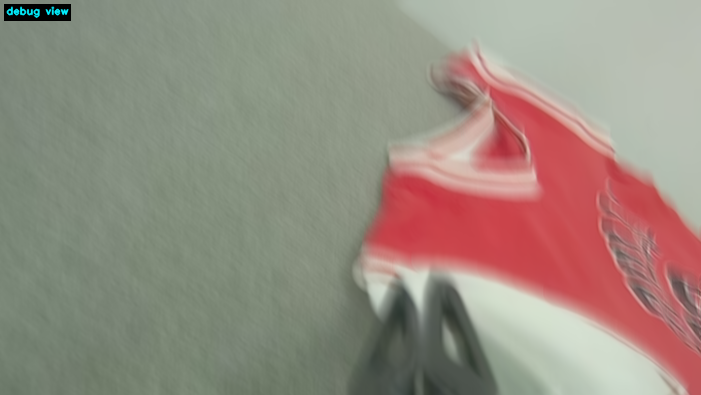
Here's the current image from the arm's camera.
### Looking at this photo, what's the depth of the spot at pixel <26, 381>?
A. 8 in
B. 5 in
B

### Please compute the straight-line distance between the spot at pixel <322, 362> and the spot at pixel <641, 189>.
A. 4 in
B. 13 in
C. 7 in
B

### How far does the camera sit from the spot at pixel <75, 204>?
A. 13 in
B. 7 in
B

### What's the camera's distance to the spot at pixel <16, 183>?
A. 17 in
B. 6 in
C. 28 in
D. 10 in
B

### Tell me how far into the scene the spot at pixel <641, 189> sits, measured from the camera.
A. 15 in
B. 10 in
A

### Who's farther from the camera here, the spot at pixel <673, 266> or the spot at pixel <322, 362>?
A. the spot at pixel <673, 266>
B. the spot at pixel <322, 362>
A

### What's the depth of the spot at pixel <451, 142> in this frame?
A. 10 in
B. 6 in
A

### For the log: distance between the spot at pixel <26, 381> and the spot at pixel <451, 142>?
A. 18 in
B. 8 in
B

